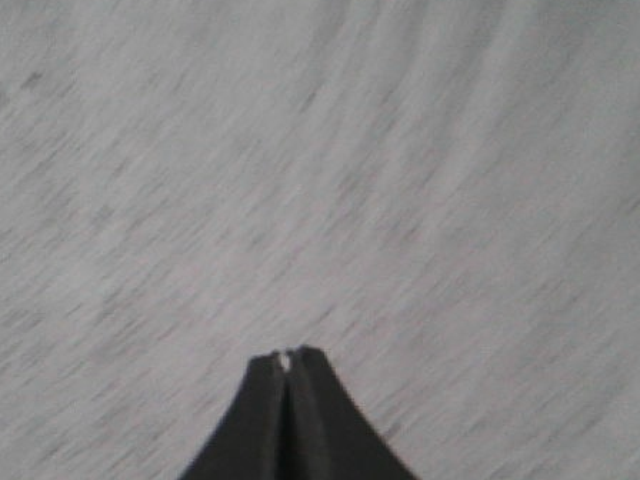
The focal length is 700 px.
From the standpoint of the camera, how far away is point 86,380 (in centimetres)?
19.6

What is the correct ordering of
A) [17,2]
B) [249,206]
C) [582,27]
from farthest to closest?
[582,27], [17,2], [249,206]

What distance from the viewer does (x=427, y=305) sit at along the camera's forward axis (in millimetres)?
247

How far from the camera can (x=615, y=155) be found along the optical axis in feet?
1.150

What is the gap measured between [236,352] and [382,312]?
2.11 inches

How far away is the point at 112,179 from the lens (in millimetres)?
263

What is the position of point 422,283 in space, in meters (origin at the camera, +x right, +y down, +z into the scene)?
(0.037, 0.016, 0.254)

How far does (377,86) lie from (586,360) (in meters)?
0.177

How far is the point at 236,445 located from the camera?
0.277ft

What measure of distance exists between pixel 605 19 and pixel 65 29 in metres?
0.352

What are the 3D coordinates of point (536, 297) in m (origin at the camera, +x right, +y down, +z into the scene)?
(0.079, 0.021, 0.260)

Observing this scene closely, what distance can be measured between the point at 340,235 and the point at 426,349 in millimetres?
57

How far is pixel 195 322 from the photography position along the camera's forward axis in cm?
22.0

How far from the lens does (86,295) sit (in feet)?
0.717

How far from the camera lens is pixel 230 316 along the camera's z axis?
0.225m

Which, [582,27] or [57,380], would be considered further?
[582,27]

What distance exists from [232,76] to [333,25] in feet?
0.309

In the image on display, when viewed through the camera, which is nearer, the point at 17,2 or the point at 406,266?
the point at 406,266

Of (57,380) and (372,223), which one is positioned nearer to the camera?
(57,380)

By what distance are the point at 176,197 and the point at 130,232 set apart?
0.086 feet

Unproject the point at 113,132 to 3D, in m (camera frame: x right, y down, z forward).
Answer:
(-0.086, -0.045, 0.286)

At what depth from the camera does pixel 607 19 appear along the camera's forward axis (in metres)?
0.481

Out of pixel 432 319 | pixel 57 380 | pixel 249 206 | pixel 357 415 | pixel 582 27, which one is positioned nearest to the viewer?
pixel 357 415
